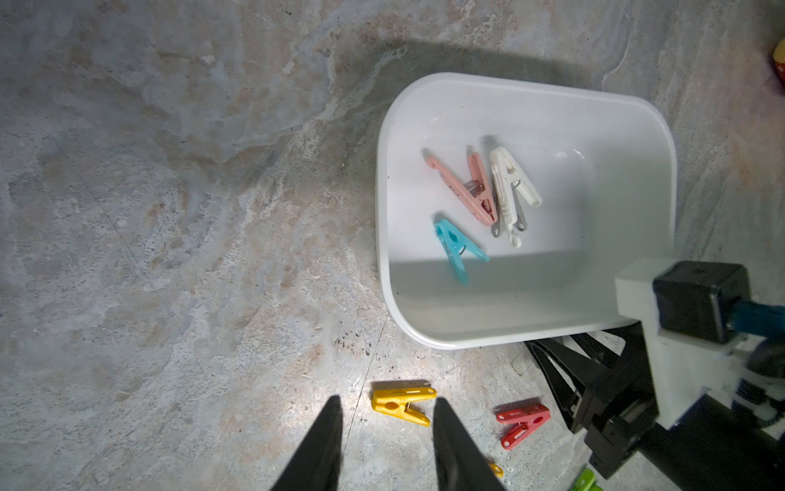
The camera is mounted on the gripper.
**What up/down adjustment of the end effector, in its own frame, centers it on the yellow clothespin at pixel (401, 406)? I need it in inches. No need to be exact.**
5 inches down

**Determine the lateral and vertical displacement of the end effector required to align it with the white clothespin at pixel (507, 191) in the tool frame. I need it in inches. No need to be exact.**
4 inches to the right; 1 inch up

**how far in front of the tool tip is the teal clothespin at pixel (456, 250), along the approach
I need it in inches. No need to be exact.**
6 inches

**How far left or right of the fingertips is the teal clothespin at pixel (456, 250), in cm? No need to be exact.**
6 centimeters to the right

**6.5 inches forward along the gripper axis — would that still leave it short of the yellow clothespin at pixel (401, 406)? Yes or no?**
No

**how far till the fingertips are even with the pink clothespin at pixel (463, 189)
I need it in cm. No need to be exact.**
17 centimeters

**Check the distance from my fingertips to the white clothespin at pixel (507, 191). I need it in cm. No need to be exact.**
20 centimeters

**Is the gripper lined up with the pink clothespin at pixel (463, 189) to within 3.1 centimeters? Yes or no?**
No

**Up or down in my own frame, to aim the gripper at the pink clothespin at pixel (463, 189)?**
Up

